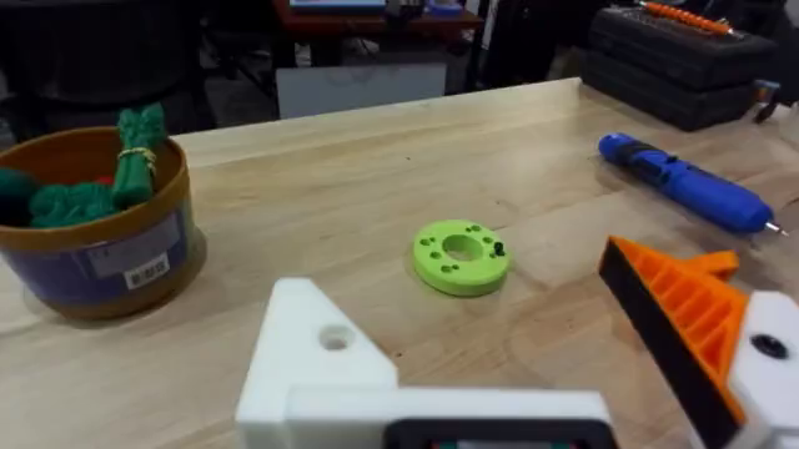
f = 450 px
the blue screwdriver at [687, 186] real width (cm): 5
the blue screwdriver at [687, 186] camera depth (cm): 52
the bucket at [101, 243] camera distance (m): 0.30
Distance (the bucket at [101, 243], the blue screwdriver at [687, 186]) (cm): 57
